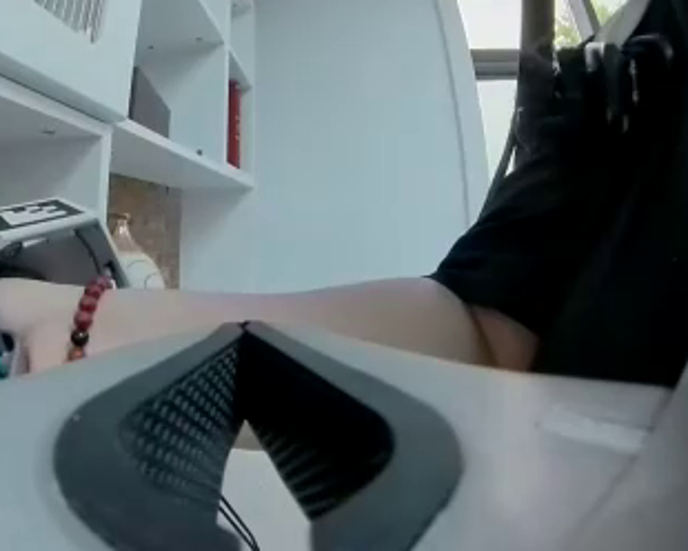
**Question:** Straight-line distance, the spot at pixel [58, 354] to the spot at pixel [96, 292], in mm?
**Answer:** Approximately 33 mm.

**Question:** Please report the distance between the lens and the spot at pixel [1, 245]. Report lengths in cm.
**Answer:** Approximately 10.7 cm.

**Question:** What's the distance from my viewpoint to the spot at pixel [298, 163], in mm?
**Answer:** Approximately 1267 mm.

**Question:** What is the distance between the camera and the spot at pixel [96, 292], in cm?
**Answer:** Approximately 13.1 cm.

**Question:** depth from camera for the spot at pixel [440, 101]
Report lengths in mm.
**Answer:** Approximately 1264 mm.

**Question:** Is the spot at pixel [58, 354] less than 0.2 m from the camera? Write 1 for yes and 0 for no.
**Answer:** 1

